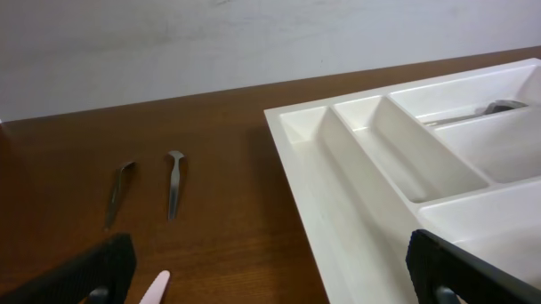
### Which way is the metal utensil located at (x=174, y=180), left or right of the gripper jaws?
left

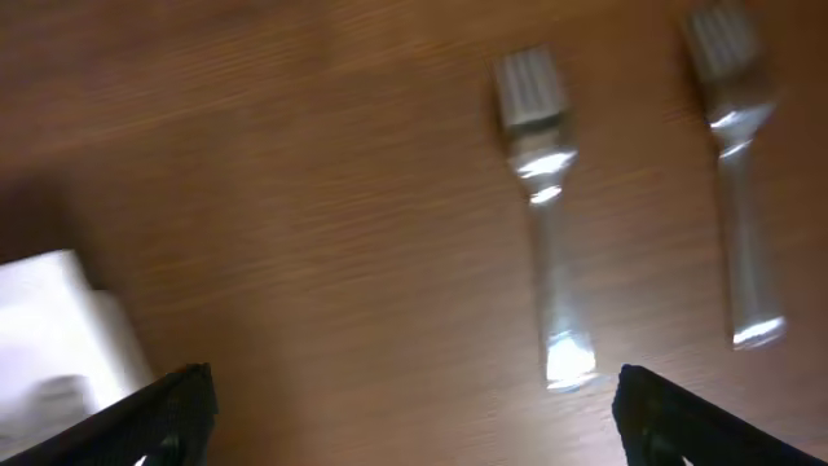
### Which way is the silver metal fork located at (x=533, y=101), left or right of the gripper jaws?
right

